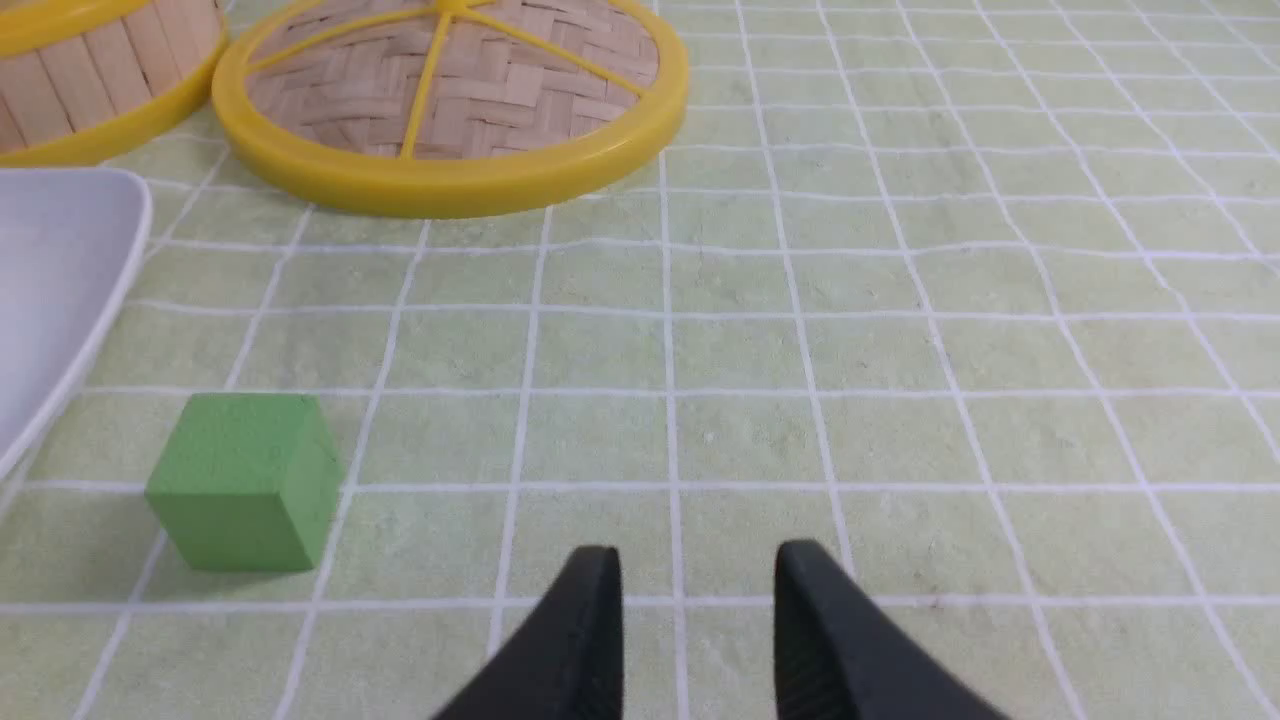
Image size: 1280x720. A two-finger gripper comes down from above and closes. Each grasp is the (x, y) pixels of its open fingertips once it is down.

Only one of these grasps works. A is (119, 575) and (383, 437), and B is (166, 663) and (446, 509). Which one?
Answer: A

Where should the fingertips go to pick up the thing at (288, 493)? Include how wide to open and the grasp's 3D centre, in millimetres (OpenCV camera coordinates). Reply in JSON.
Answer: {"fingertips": [[134, 499], [388, 516]], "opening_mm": 72, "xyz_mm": [-113, 37, 258]}

